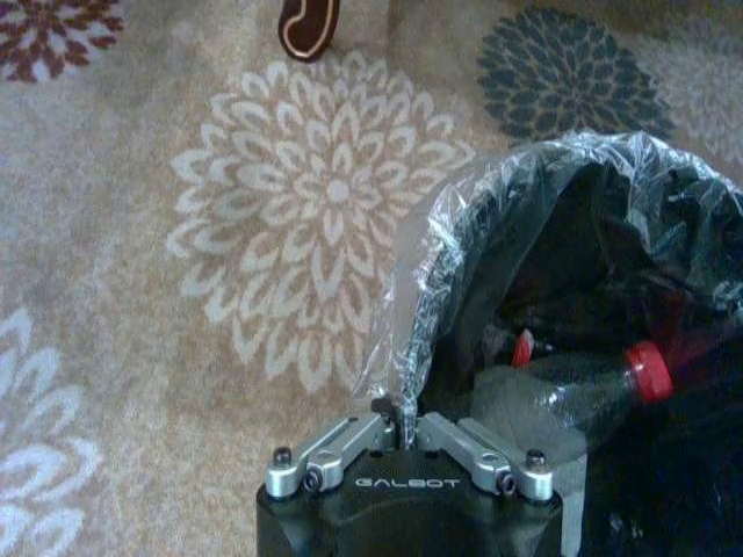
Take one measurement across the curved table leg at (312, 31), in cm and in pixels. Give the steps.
Actual size: about 8.7 cm
Opposite edges: (279, 31), (333, 31)
Size in pixels = 333 - 279 = 54 px
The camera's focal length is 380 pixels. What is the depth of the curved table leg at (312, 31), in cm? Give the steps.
Distance from the camera = focal length * actual size / size in pixels = 380 * 8.7 / 54 = 61.2 cm
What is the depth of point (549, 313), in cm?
25.0
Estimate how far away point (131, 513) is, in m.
0.376
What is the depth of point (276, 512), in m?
0.113
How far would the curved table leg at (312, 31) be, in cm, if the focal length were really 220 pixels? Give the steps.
Distance from the camera = focal length * actual size / size in pixels = 220 * 8.7 / 54 = 35.4 cm
